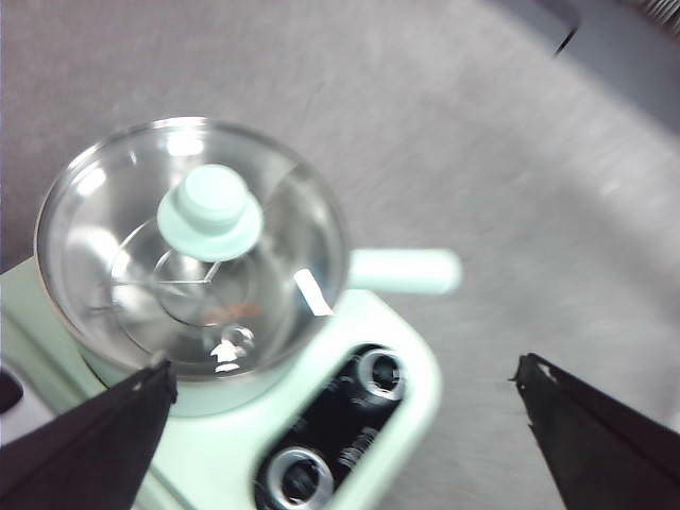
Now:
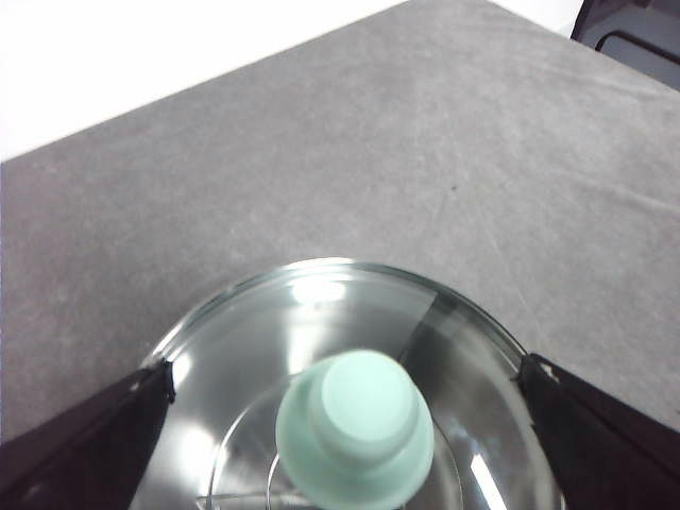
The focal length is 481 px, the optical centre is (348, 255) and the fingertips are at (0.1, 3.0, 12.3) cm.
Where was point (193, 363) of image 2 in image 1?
[99, 182]
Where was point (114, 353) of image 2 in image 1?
[12, 204]
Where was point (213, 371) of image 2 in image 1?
[111, 191]
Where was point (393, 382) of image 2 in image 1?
[232, 181]
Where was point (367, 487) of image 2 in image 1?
[217, 244]
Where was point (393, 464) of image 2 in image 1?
[234, 232]
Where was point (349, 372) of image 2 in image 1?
[204, 175]
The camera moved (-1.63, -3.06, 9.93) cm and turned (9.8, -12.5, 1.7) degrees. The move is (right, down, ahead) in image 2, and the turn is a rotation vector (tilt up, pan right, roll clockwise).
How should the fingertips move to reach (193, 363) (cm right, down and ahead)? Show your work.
Match in image 1: (99, 182)
Lens distortion: small
Corrected for the turn = (99, 182) rotated by (-9.8, 12.5, -1.7) degrees = (221, 273)
Shift in y = 273 - 363 = -90 px
Pixels from centre = 273 - 255 = 18 px
Depth = (focal length * move down - pixels from centre * move ahead) / shift = (481 * (-3.06) - 18 * 9.93) / (-90) = (-1471.86 - 178.74) / (-90) = -1650.6 / (-90) = 18.3 cm
Right of the camera = (x - centre x) * depth / focal length = (193 - 348) * 18.3 / 481 = -5.9 cm
Down from the camera = (y - centre y) * depth / focal length = (363 - 255) * 18.3 / 481 = 4.1 cm
From the fingertips = (right, down, depth) - fingertips = (-5.9, 4.1, 18.3) - (0.1, 3.0, 12.3) = (-6.0, 1.1, 6.0) cm
Between the fingers? no
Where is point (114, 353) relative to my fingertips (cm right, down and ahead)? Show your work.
Match in image 1: (12, 204)
Lens distortion: small
Corrected for the turn = (12, 204) rotated by (-9.8, 12.5, -1.7) degrees = (150, 295)
Shift in y = 295 - 353 = -58 px
Pixels from centre = 295 - 255 = 40 px
Depth = (focal length * move down - pixels from centre * move ahead) / shift = (481 * (-3.06) - 40 * 9.93) / (-58) = (-1471.86 - 397.2) / (-58) = -1869.06 / (-58) = 32.2 cm
Right of the camera: about -15.5 cm
Down from the camera: about 6.5 cm
From the fingertips = (right, down, depth) - fingertips = (-15.5, 6.5, 32.2) - (0.1, 3.0, 12.3) = (-15.6, 3.5, 19.9) cm
Between the fingers? no
